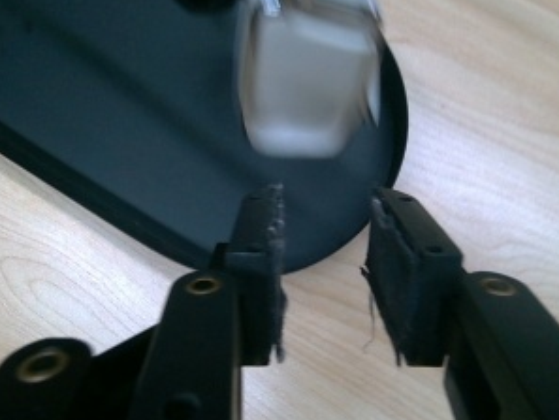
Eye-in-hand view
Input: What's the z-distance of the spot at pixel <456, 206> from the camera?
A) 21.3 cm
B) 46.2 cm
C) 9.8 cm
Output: A
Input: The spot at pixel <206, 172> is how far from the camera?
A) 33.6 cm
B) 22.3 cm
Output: B
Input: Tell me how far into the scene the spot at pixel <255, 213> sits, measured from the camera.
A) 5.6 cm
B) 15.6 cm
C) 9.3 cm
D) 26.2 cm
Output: C
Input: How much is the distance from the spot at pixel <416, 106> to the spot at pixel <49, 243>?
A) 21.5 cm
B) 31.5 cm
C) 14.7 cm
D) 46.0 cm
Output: A
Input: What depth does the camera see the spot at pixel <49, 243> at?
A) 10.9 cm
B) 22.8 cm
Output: B
